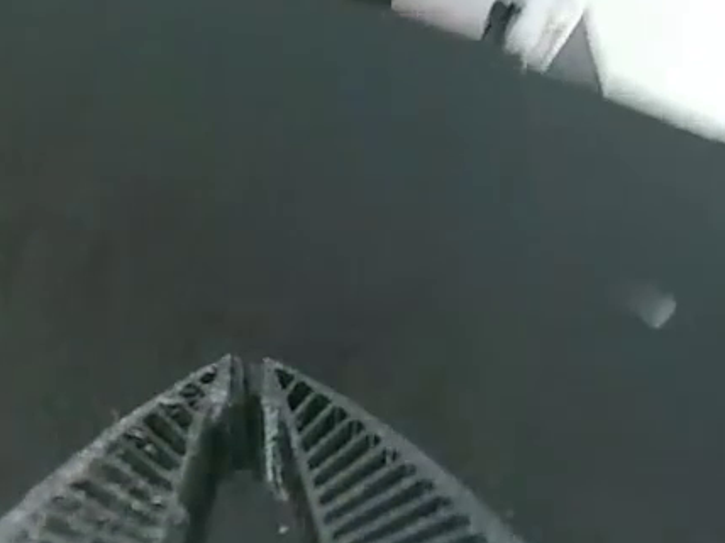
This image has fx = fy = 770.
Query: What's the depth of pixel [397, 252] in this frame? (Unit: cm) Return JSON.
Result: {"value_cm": 31.3}
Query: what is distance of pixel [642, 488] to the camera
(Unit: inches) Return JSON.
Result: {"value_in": 11.2}
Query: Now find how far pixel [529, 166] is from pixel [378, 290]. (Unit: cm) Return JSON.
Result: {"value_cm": 12.0}
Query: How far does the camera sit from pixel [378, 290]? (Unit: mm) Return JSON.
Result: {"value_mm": 298}
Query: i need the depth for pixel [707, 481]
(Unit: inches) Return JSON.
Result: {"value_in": 11.6}
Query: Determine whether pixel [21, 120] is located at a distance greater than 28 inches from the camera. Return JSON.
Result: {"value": false}
